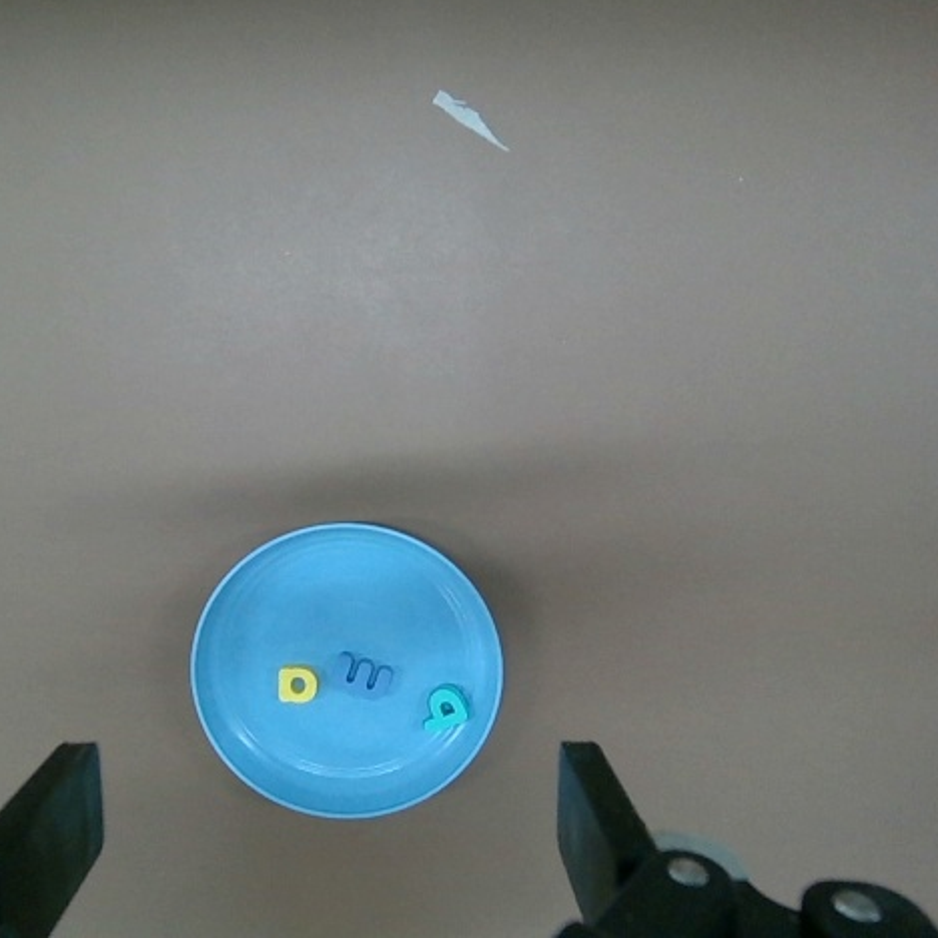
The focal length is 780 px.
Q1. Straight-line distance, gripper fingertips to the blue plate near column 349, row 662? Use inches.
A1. 13.9 inches

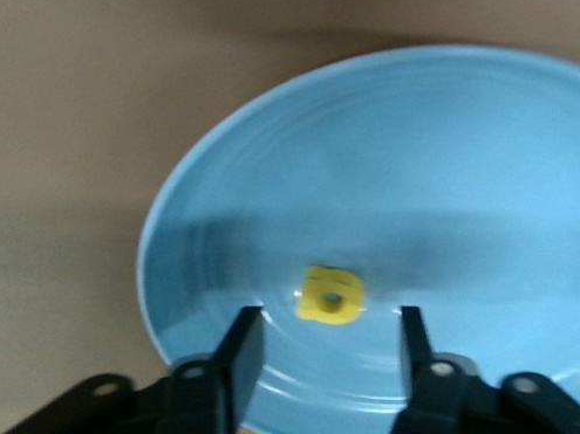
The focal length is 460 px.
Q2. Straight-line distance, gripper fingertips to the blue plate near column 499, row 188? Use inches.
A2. 3.1 inches

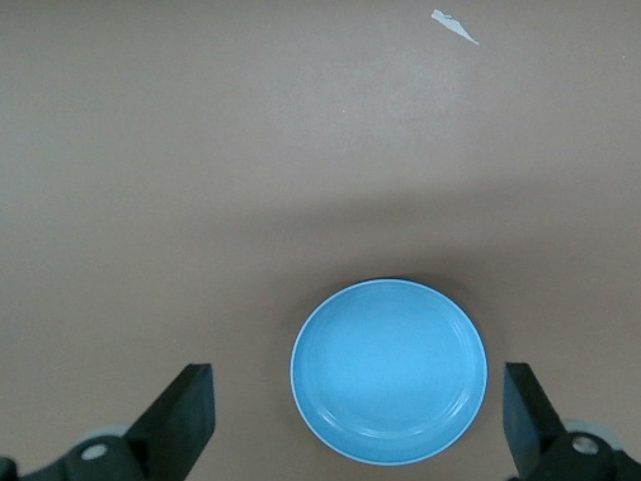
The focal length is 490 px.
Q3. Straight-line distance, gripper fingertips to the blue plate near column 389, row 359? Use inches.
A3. 14.6 inches

